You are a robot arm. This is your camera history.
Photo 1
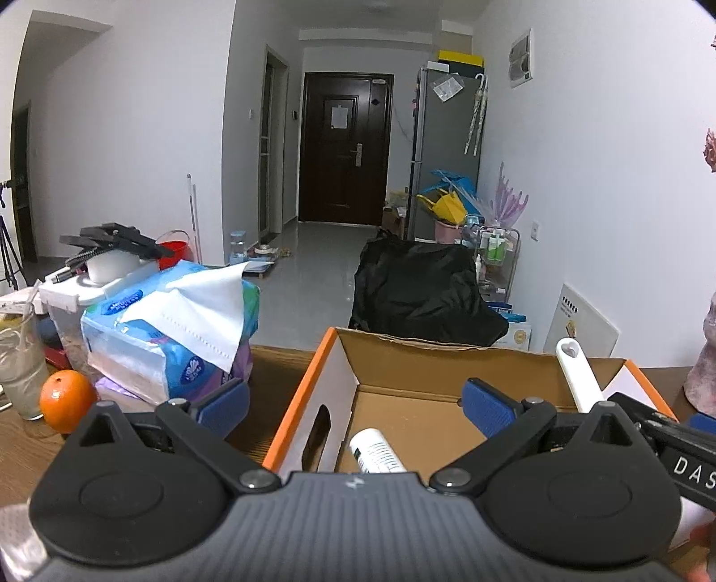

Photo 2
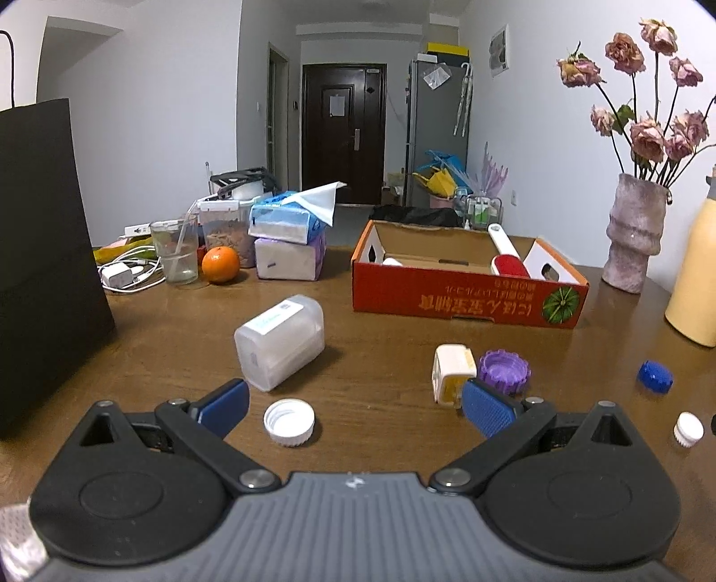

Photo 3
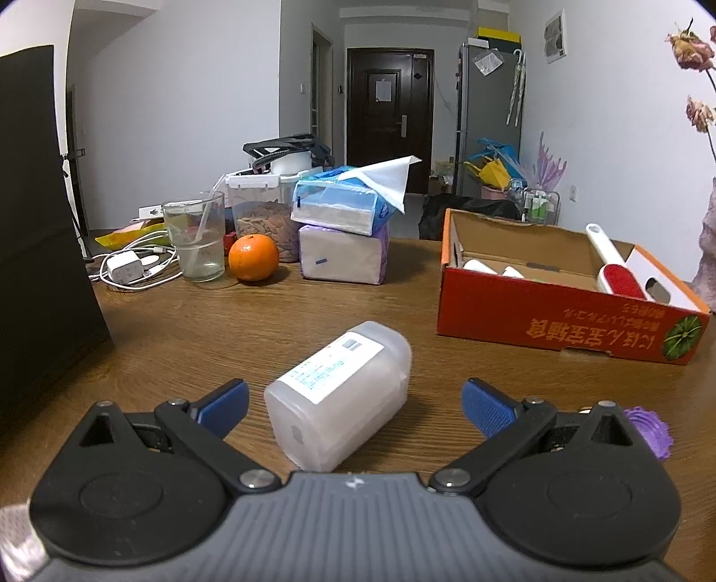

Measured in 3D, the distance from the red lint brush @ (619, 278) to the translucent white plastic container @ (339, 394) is 0.36 m.
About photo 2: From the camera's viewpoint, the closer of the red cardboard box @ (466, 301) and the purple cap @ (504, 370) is the purple cap.
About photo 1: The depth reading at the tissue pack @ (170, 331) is 0.20 m.
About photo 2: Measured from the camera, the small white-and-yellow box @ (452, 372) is 0.27 m away.
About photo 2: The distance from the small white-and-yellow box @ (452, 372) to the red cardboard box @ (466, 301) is 0.16 m.
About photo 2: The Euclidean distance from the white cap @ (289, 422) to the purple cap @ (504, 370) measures 0.21 m.
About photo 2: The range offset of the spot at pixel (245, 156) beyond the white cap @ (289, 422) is 2.38 m.
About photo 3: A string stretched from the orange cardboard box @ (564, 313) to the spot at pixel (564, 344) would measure 0.04 m.
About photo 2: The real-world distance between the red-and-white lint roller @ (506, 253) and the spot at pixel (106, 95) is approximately 3.62 m.
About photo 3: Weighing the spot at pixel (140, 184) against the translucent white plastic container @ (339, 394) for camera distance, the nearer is the translucent white plastic container @ (339, 394).
